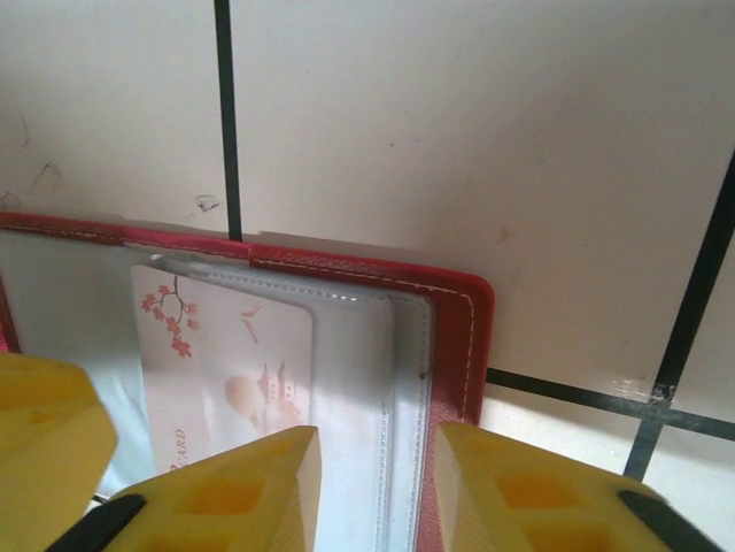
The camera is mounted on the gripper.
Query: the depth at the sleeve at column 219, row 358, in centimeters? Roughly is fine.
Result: 12 centimeters or so.
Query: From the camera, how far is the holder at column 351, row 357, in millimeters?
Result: Maybe 103 millimeters.
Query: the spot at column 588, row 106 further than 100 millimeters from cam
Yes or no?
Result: No.
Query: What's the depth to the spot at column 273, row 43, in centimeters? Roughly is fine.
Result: I'd estimate 9 centimeters.
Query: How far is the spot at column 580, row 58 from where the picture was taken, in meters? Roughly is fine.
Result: The camera is 0.08 meters from the spot at column 580, row 58.
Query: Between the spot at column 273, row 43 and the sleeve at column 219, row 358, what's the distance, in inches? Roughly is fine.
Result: Somewhere around 3 inches.
